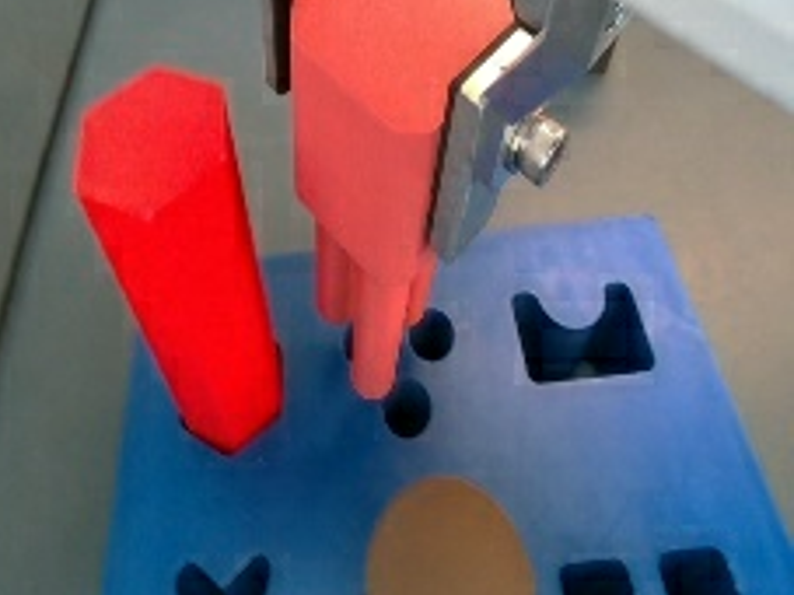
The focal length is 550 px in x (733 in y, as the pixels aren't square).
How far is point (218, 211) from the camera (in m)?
0.140
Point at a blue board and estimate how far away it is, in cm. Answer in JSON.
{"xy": [634, 488], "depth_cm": 19.0}
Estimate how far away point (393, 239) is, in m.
0.135
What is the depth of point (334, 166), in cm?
13.7
